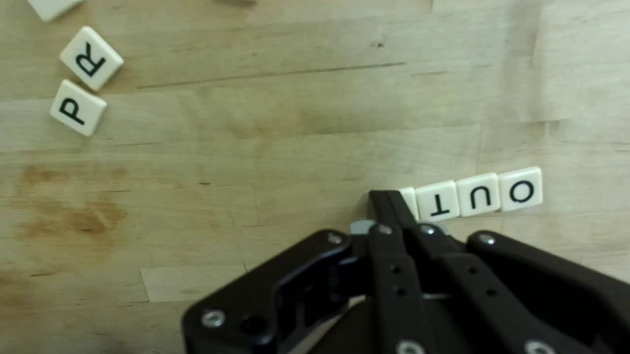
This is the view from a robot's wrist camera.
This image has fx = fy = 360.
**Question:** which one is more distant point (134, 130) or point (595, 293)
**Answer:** Point (134, 130), it's more distant.

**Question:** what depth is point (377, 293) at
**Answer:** I'd estimate 8.8 cm.

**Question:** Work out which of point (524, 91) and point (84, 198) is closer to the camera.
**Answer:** Point (524, 91) sits closer.

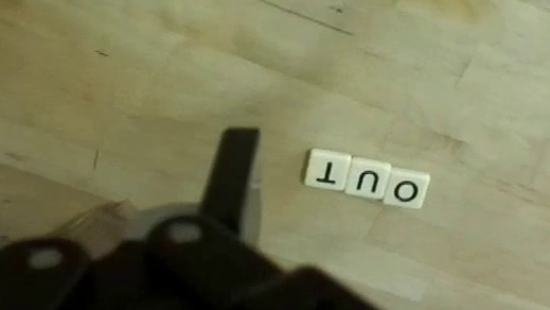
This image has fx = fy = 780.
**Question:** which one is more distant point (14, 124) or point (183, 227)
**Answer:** Point (14, 124), it's more distant.

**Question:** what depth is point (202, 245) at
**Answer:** I'd estimate 11.4 cm.

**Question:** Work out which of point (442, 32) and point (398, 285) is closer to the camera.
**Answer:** Point (442, 32) sits closer.

